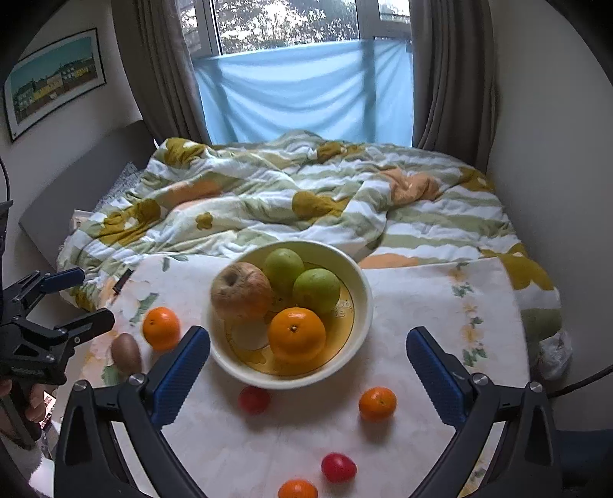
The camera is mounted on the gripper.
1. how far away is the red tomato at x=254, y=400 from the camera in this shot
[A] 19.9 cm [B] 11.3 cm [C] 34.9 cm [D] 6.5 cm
[A]
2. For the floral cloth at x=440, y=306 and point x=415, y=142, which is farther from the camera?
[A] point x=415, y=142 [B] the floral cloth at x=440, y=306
[A]
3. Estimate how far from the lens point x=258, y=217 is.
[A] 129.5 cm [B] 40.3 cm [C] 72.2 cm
[C]
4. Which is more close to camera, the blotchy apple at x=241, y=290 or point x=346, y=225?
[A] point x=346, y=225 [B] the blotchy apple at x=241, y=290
[B]
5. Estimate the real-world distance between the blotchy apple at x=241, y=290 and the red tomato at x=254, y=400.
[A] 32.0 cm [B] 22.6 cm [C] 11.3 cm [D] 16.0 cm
[C]
